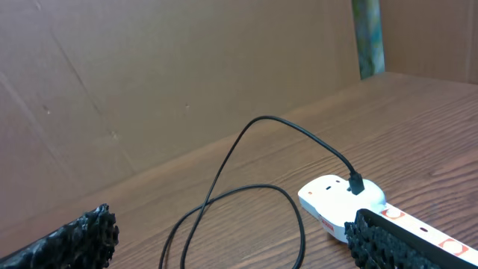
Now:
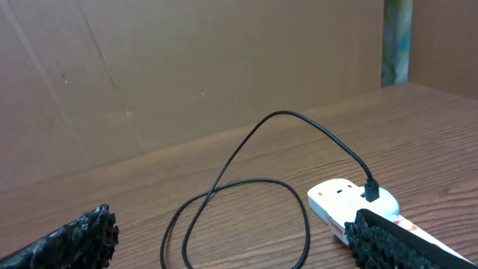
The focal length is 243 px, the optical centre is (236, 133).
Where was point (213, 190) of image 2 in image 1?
[206, 203]
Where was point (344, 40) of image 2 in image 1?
[319, 39]
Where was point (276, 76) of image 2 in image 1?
[258, 82]
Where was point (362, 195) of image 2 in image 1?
[348, 189]
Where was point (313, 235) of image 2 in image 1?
[307, 234]
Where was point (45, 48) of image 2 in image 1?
[23, 82]
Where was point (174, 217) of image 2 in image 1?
[170, 234]
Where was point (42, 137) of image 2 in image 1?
[30, 171]
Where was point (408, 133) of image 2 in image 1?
[391, 121]
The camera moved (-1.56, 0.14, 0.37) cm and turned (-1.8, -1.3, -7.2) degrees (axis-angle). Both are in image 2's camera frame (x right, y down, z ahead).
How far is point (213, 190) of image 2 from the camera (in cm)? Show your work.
In image 1: (206, 203)
Lens distortion: small
With the camera's turn undone = (206, 203) rotated by (1.8, 1.3, 7.2) degrees = (204, 191)
Disparity in x = 204 - 213 = -9 px, too small to triangulate
Depth by eye ≈ 42.7 cm
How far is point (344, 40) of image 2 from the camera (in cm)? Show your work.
In image 1: (319, 39)
Lens distortion: small
With the camera's turn undone = (319, 39) rotated by (1.8, 1.3, 7.2) degrees = (338, 41)
Disparity in x = 338 - 344 = -6 px, too small to triangulate
Depth by eye ≈ 60.4 cm
